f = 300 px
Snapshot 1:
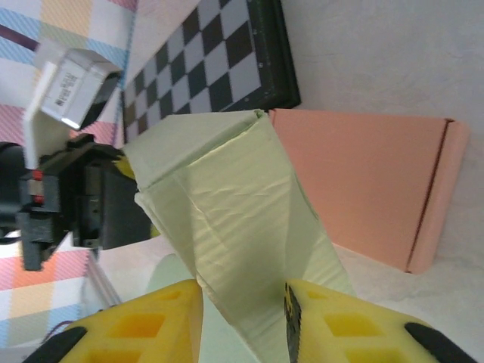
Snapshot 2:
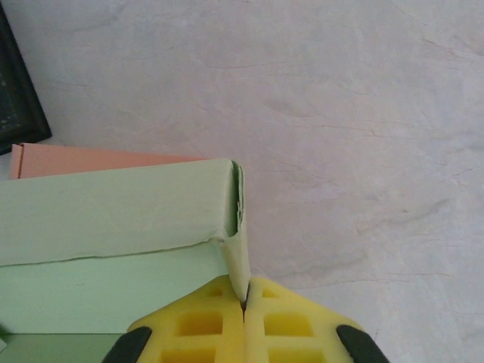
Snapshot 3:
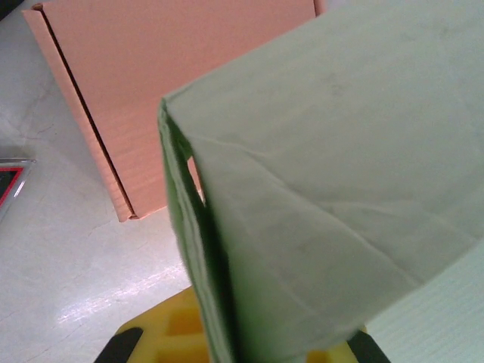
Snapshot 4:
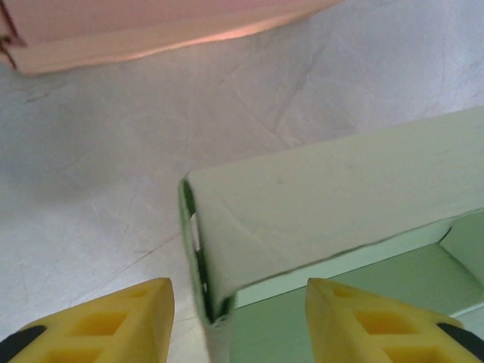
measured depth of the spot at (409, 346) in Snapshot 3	41.6 centimeters
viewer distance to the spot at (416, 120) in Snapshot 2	28.2 centimeters
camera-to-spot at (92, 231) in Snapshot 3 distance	18.5 centimeters
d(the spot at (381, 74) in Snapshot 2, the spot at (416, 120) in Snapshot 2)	5.5 centimeters
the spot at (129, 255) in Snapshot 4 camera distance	13.8 centimeters
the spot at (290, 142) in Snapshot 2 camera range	27.2 centimeters
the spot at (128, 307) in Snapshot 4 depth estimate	7.1 centimeters
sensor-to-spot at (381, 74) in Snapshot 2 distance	28.2 centimeters
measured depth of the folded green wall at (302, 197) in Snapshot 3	6.7 centimeters
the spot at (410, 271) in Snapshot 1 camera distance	19.2 centimeters
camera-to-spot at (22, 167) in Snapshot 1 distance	19.0 centimeters
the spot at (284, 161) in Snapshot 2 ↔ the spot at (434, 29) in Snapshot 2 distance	20.1 centimeters
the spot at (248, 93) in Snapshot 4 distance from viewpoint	15.8 centimeters
